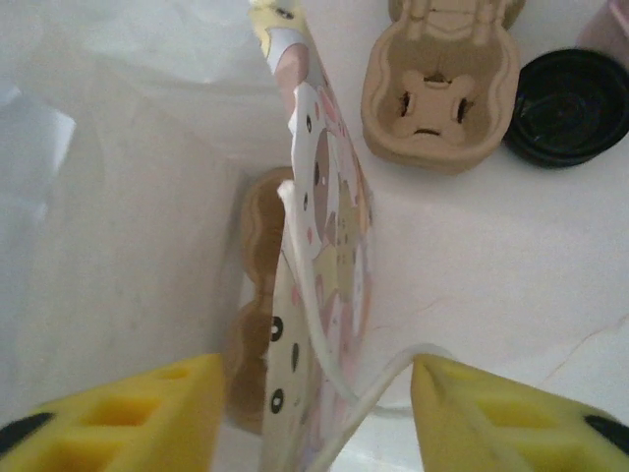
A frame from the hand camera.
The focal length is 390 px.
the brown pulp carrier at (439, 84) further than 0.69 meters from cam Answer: No.
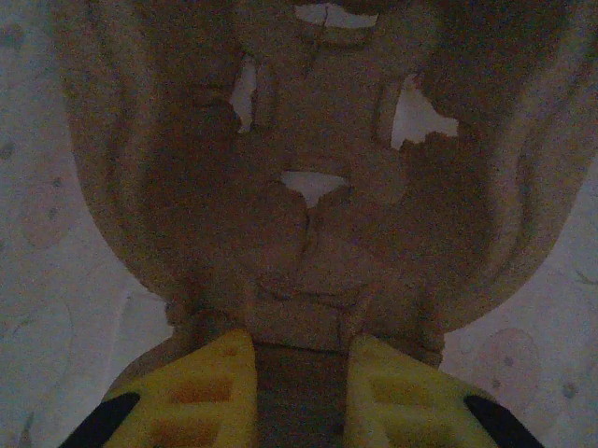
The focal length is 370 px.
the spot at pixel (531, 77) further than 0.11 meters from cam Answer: No.
